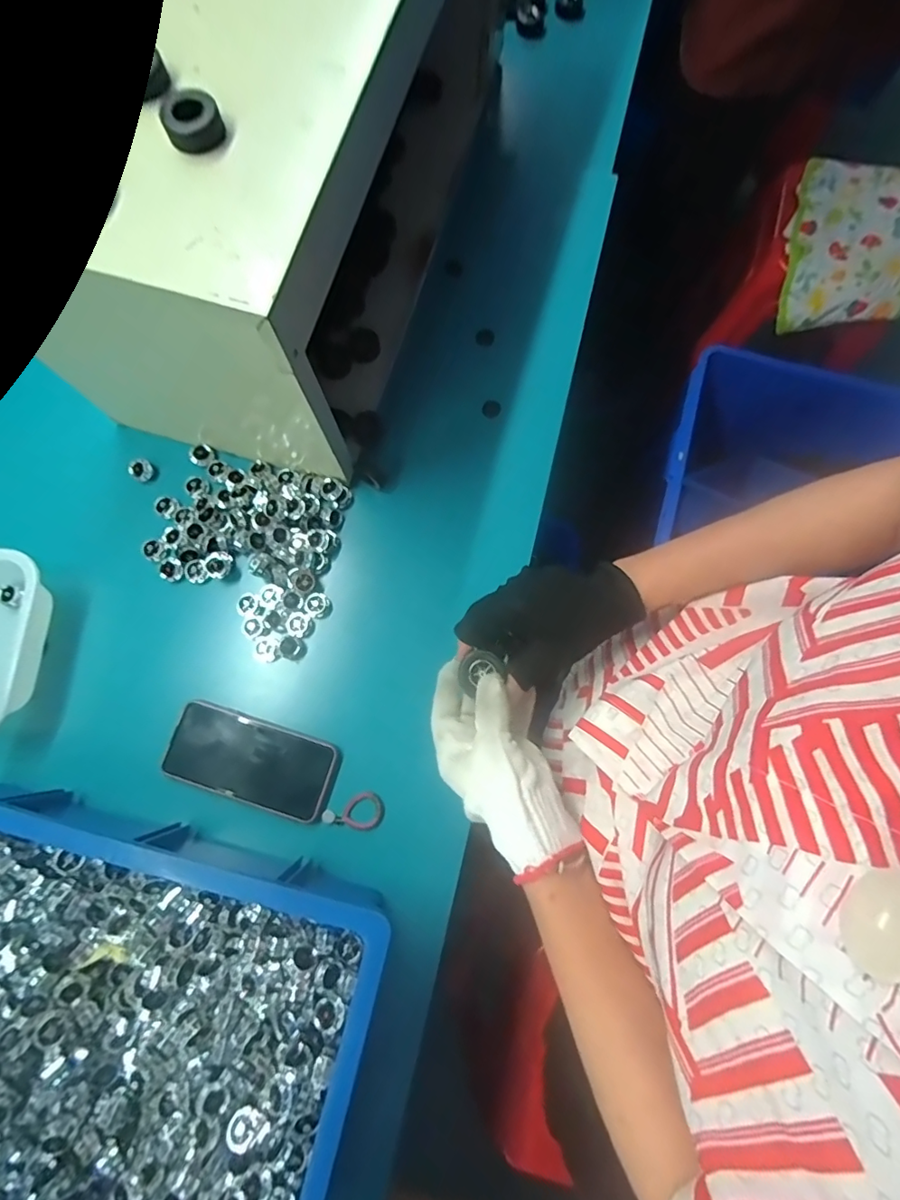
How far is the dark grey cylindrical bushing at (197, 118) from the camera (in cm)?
34.3
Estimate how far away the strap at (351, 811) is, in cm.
51.7
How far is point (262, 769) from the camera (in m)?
0.522
